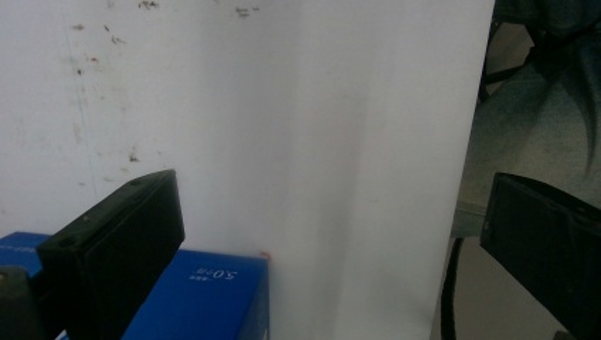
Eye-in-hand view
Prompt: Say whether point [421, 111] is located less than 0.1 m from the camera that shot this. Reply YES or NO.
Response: NO.

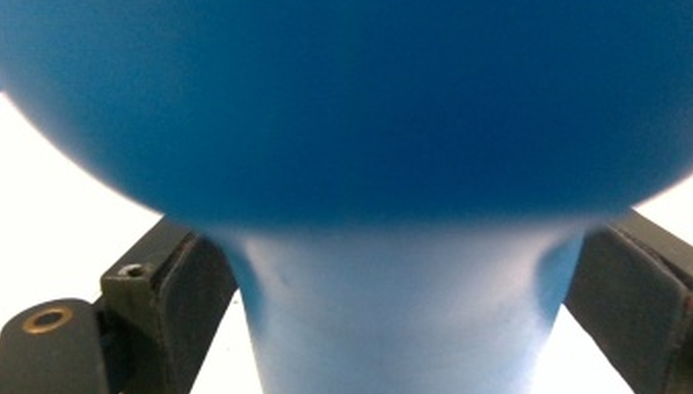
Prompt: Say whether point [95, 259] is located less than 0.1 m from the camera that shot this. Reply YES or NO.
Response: NO.

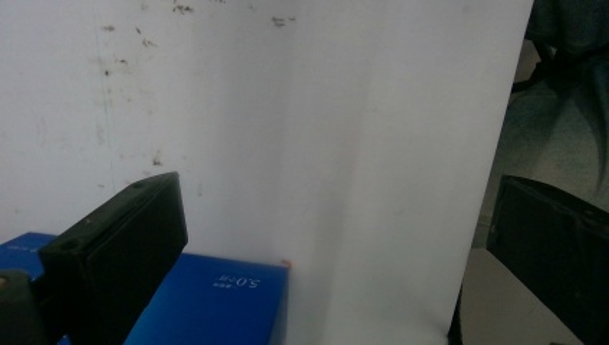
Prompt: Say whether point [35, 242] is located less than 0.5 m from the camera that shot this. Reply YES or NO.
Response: YES.

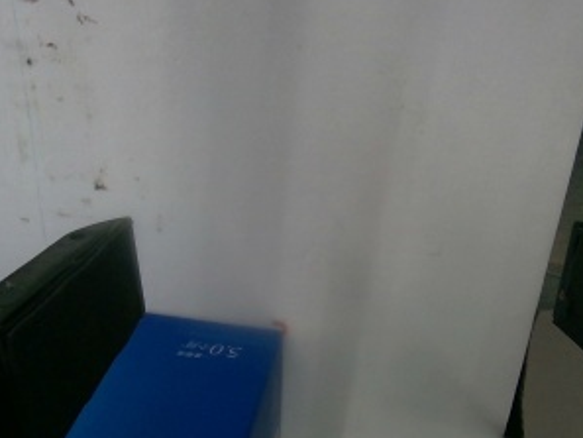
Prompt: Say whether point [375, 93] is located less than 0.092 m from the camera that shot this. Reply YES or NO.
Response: NO.

